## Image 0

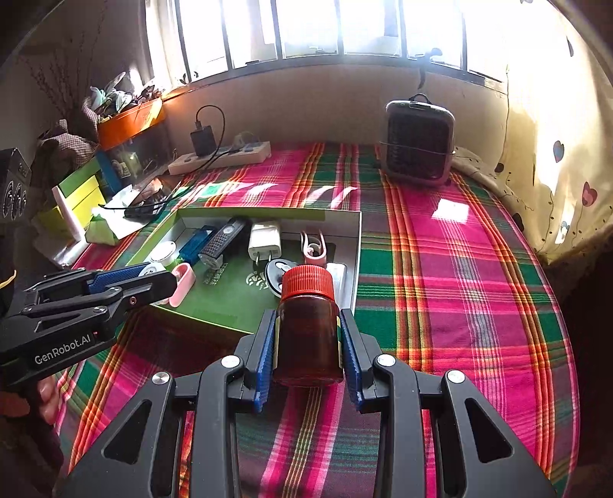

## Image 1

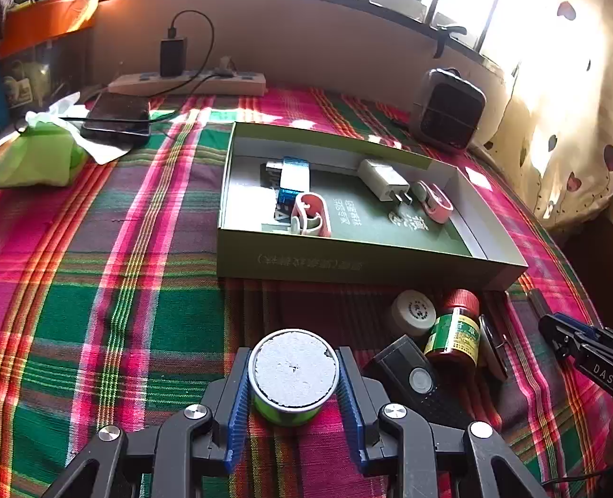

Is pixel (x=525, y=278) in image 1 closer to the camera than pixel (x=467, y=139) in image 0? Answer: Yes.
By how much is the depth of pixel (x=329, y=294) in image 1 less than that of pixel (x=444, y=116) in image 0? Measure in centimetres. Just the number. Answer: 8.1
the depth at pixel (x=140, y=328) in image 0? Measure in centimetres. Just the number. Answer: 19.5
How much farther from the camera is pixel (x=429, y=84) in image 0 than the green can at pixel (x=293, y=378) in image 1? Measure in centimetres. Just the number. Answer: 25.4
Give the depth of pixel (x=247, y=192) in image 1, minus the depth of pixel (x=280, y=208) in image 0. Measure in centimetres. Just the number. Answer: -3.5
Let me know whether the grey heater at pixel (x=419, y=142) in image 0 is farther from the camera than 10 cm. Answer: Yes.
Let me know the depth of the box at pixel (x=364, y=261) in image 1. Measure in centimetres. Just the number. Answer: 16.3
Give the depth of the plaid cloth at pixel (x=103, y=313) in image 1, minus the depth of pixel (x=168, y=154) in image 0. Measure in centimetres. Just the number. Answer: -48.8
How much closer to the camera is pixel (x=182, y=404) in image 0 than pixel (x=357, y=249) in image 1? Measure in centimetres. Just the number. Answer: 9.3
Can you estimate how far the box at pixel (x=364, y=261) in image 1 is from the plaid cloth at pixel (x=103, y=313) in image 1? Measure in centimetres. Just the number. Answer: 14.8
